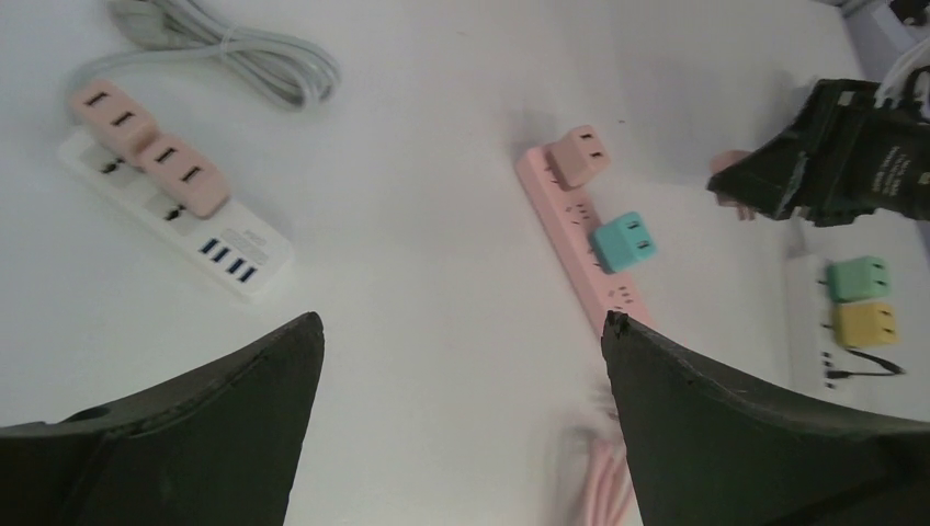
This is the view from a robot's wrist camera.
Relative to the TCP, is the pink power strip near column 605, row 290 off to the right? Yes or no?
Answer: yes
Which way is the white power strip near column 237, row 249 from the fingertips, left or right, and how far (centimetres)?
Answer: 15.4 centimetres to the left
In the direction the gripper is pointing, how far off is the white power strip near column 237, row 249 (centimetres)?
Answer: 13.0 centimetres
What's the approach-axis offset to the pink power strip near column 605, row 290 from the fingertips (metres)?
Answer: 0.164 metres
